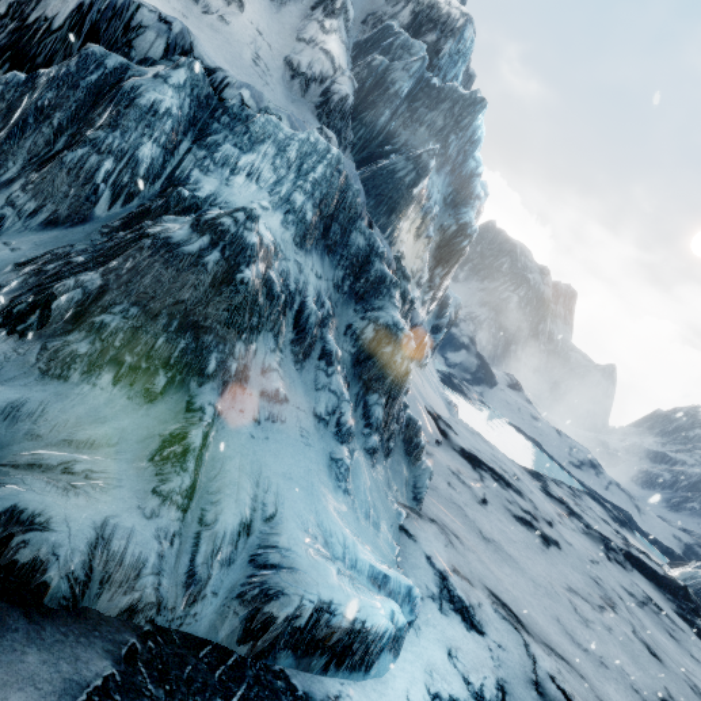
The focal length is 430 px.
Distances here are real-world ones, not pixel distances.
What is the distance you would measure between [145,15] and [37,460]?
26.2 feet

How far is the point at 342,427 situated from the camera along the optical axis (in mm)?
7453

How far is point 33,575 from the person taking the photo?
328cm

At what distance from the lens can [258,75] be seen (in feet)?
55.3

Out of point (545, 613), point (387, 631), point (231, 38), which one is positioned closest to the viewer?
point (387, 631)

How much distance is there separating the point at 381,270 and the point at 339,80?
50.7 feet

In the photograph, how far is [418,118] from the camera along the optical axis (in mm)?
23653

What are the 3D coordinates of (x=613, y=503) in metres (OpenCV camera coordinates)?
(25.71, 15.15, 42.46)

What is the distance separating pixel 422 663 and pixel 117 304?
621 centimetres

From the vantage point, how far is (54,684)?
2797 millimetres

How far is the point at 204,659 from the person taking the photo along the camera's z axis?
12.5 ft

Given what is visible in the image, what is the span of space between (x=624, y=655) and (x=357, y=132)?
75.2ft

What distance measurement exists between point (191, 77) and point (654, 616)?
2193 cm

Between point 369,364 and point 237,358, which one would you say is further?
point 369,364

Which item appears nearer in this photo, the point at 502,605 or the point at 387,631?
the point at 387,631

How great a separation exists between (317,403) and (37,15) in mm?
8114

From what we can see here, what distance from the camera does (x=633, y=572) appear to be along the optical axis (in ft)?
61.1

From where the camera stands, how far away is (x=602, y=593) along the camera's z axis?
46.2 feet

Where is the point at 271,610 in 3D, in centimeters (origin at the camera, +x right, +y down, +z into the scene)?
(-81, 267, 429)

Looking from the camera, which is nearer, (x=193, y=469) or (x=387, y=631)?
(x=193, y=469)

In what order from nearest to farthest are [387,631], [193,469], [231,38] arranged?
[193,469] → [387,631] → [231,38]

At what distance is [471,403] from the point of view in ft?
128

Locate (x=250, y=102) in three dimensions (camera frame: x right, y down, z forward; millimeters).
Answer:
(-1957, -4773, 8603)
